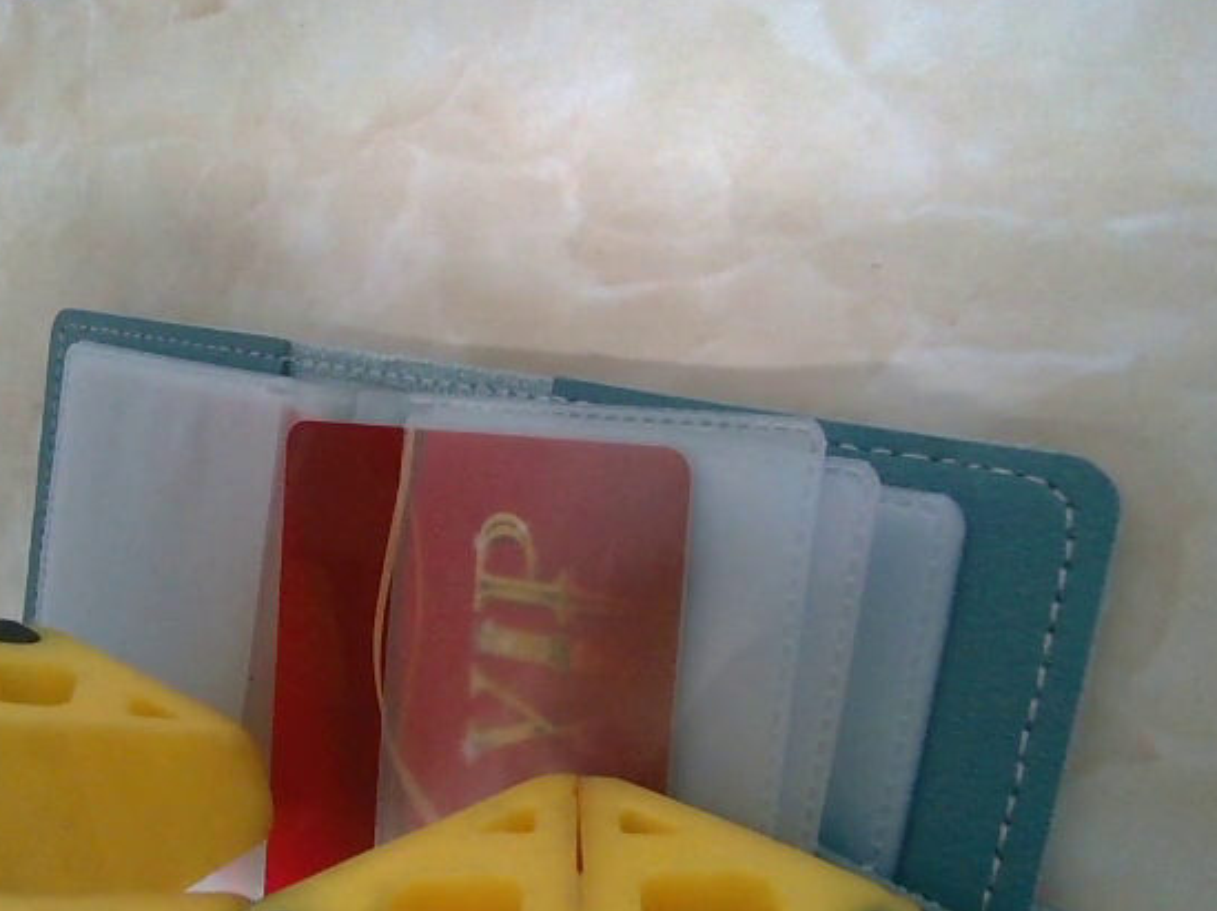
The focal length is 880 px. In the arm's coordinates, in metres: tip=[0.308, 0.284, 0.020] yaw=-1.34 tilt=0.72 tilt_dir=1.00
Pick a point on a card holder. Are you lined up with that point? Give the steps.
Card holder: pixel (1014, 619)
Spot straight below the gripper: (620, 799)
Offset right in the picture ~ 0.042 m
Offset up in the picture ~ 0.023 m
Picture right, in the arm's axes = (cos(yaw), sin(yaw)) = (cos(-1.34), sin(-1.34)) = (0.229, -0.973)
Picture up, in the arm's axes = (-sin(yaw), cos(yaw)) = (0.973, 0.229)
Move = offset right * picture right + offset up * picture up = 0.042 * (0.229, -0.973) + 0.023 * (0.973, 0.229) = (0.032, -0.036) m
Goal = tip + move = (0.308, 0.284) + (0.032, -0.036) = (0.340, 0.248) m
Length of the move = sqrt(0.032**2 + (-0.036)**2) = 0.048 m
Lined up (within 0.02 m)? 0.048 >= 0.02, so no
